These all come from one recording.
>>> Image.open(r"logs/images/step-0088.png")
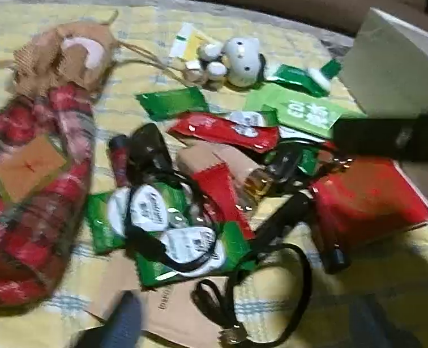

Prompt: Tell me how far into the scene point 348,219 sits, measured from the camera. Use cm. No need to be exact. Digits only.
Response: 22

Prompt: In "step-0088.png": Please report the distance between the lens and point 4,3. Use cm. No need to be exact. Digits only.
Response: 39

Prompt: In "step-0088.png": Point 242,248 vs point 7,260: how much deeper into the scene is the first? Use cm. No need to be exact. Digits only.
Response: 6

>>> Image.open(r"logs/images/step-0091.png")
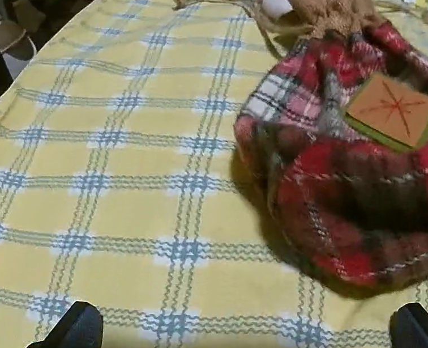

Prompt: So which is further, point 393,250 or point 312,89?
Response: point 312,89

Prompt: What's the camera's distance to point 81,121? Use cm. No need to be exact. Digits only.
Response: 18

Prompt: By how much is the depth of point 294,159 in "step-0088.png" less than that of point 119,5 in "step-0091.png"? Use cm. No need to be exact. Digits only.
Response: 5

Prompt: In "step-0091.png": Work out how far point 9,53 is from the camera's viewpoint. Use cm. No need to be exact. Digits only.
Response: 85

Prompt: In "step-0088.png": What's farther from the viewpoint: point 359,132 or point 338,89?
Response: point 338,89

